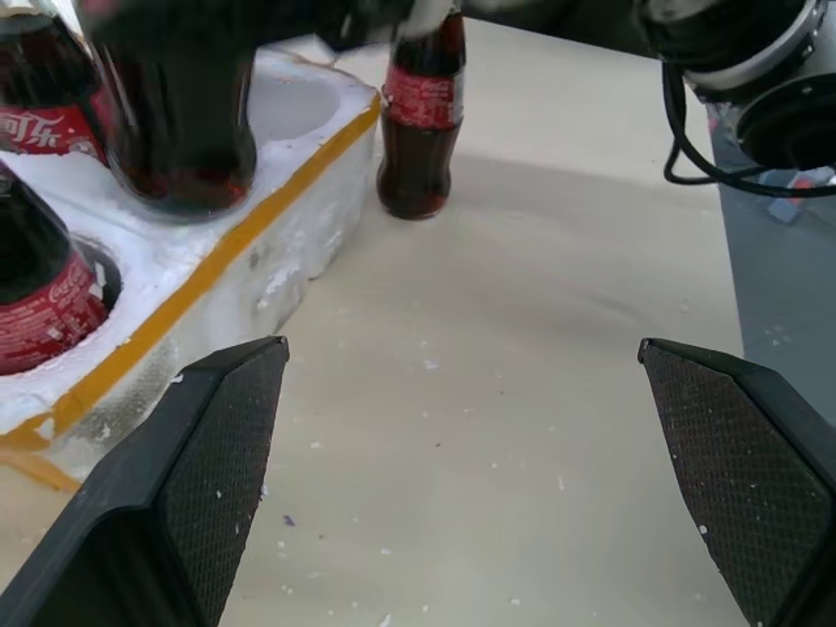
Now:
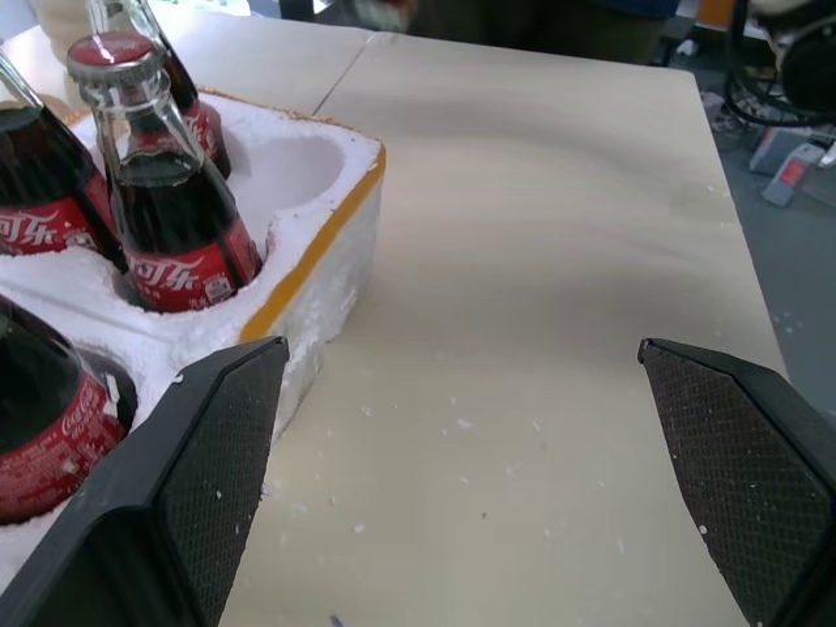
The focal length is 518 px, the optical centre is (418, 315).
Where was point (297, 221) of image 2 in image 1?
[288, 151]
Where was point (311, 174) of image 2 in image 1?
[308, 116]
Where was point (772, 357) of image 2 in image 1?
[732, 336]
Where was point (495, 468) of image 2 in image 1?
[454, 406]
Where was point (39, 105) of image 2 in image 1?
[53, 13]
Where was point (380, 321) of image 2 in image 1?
[363, 267]
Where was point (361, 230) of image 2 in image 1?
[349, 172]
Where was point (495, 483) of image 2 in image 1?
[452, 419]
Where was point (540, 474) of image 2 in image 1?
[495, 416]
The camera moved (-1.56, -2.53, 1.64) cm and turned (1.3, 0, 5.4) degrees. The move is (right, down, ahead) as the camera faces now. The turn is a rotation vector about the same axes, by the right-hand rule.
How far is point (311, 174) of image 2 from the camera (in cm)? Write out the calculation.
Same point in image 1: (308, 116)
Lens distortion: small
Without the rotation = (308, 116) rotated by (-1.3, 0, -5.4) degrees = (291, 140)
Parallax in y = 140 - 174 = -34 px
Pixels from centre = 140 - 315 = -175 px
Depth = (focal length · move down - pixels from centre · move ahead) / parallax = (518 · (-2.53) - (-175) · 1.64) / (-34) = (-1310.54 - (-287)) / (-34) = -1023.54 / (-34) = 30.1 cm
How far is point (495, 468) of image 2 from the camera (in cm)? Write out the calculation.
Same point in image 1: (454, 406)
Lens distortion: small
Without the rotation = (454, 406) rotated by (-1.3, 0, -5.4) degrees = (463, 414)
Parallax in y = 414 - 468 = -54 px
Pixels from centre = 414 - 315 = 99 px
Depth = (focal length · move down - pixels from centre · move ahead) / parallax = (518 · (-2.53) - 99 · 1.64) / (-54) = (-1310.54 - 162.36) / (-54) = -1472.9 / (-54) = 27.3 cm
